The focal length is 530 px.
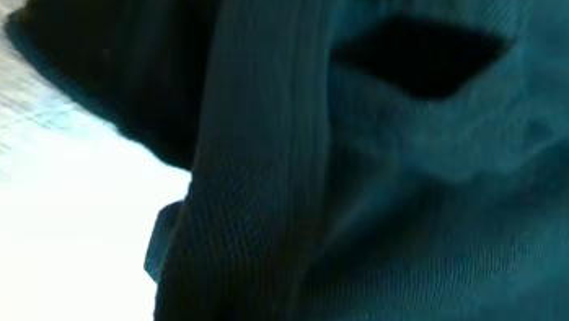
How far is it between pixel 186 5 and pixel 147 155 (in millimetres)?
48

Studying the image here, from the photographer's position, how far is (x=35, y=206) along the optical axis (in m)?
0.165

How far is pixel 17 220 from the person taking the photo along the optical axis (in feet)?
0.551

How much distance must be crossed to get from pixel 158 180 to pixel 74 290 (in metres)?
0.058

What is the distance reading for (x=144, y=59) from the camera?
139mm

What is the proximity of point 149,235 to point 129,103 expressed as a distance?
1.87 inches

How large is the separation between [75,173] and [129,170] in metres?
0.018

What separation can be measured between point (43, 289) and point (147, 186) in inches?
2.41

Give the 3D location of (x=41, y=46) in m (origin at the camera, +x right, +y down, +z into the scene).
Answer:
(-0.068, -0.032, 0.139)

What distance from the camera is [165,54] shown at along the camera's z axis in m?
0.138

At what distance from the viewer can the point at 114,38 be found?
0.449 feet

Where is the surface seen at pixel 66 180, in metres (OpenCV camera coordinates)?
(-0.069, 0.006, 0.160)

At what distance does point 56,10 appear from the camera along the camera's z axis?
5.28 inches

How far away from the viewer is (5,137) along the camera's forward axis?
0.153m

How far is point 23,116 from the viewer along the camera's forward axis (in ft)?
0.491

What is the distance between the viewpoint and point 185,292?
8.4cm

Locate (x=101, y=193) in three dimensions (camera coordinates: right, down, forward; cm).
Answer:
(-5.8, 1.0, 16.2)

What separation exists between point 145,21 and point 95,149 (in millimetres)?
44
